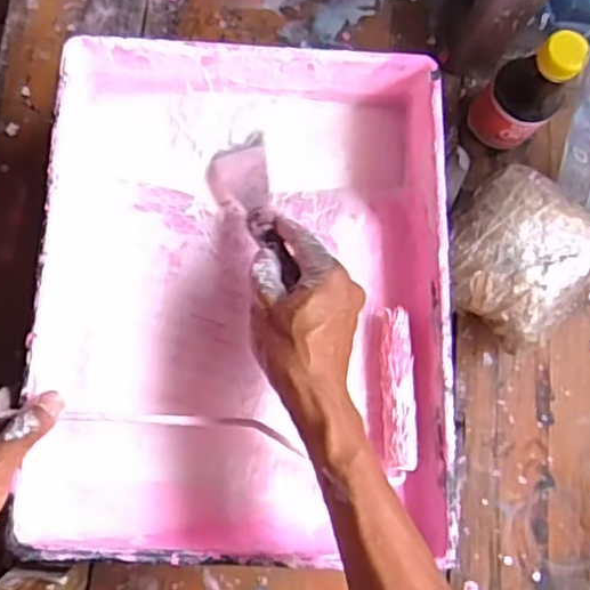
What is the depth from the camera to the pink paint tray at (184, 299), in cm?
50.7
